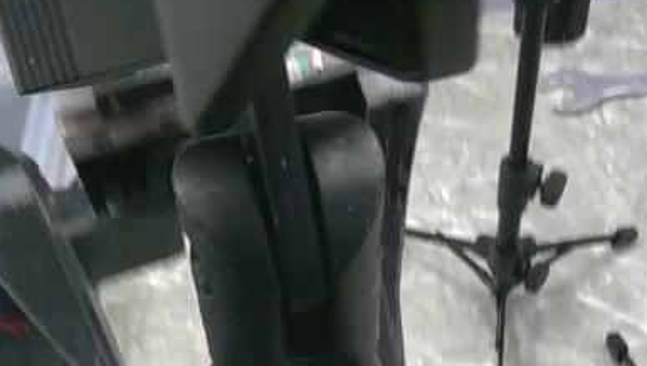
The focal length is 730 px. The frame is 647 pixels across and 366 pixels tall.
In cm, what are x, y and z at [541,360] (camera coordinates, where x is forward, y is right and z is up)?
(49.9, 15.3, -12.4)

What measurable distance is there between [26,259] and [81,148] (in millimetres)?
35

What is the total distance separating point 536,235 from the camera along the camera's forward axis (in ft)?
1.84

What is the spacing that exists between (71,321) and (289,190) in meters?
0.17

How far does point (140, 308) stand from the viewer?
571 mm

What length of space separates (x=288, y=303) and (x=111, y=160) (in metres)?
0.15

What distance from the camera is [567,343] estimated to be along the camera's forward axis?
0.51 metres

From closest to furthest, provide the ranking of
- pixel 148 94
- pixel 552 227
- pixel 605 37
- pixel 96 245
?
pixel 148 94 → pixel 96 245 → pixel 552 227 → pixel 605 37

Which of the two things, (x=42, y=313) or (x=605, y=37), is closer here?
(x=42, y=313)

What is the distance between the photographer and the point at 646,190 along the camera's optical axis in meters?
0.57

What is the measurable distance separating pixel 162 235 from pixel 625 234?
0.40m

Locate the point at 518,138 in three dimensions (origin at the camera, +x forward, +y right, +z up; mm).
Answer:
(389, 103, 23)

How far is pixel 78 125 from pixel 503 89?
0.51 meters

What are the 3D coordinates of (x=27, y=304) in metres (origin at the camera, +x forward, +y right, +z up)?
(0.215, -0.088, -0.036)

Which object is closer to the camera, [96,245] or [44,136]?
[96,245]

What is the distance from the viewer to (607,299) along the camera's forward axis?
52.0cm

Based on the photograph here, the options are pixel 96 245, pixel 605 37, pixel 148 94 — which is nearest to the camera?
pixel 148 94

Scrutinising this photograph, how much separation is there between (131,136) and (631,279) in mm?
430

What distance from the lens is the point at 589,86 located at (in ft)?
2.11

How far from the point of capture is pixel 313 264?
0.08m

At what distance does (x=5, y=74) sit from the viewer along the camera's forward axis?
76.6 cm

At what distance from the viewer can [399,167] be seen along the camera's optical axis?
0.796 ft
